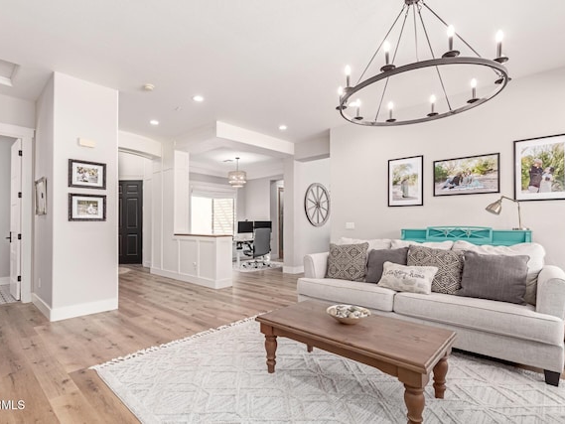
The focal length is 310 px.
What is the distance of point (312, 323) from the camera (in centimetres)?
217

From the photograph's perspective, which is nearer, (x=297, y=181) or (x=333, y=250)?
(x=333, y=250)

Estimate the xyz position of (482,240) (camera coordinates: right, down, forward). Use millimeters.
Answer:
(2402, 347, 3801)

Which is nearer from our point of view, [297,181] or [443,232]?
[443,232]

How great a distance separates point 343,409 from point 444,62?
2084 millimetres

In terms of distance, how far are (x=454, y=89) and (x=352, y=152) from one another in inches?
67.0

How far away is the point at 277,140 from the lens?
20.9 feet

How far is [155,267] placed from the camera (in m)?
6.40

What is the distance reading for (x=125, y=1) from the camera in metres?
2.33

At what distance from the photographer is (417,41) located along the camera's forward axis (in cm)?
295

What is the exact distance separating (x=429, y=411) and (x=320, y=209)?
19.5 ft

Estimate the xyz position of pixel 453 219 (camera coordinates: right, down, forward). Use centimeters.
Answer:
(230, 11, 423)

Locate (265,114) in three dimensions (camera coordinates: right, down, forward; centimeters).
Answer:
(-27, -155, 491)

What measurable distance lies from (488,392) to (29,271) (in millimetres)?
5288

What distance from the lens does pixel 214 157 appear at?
8.05 m

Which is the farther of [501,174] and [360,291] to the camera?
[501,174]

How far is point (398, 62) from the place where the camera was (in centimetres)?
338

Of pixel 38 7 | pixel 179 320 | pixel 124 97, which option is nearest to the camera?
pixel 38 7

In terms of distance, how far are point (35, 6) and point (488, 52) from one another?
13.4 ft

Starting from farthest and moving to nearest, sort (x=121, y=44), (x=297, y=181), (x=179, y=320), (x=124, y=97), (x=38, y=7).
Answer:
(x=297, y=181), (x=124, y=97), (x=179, y=320), (x=121, y=44), (x=38, y=7)

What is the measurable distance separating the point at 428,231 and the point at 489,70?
6.63 feet

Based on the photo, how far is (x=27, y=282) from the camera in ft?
13.5

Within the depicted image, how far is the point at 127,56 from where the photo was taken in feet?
10.2
